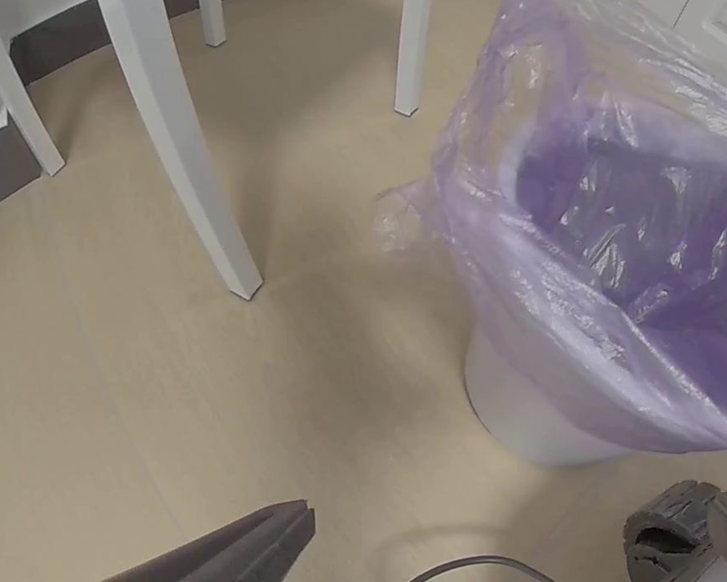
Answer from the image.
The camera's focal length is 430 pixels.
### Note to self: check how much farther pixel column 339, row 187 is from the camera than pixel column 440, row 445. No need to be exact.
15 cm

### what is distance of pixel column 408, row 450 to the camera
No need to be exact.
36 cm

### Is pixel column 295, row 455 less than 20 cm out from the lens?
no

